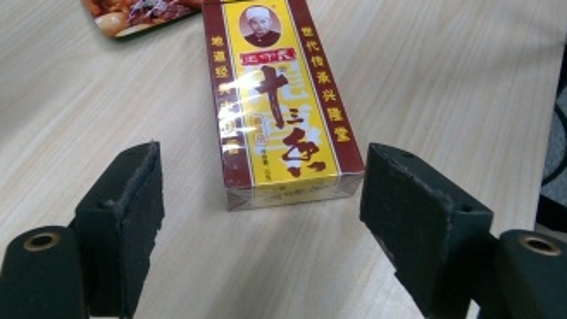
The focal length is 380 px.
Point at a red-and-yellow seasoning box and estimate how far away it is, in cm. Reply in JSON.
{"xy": [290, 154], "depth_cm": 15.8}
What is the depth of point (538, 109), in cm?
19.5
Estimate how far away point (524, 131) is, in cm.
18.9
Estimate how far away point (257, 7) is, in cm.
20.7
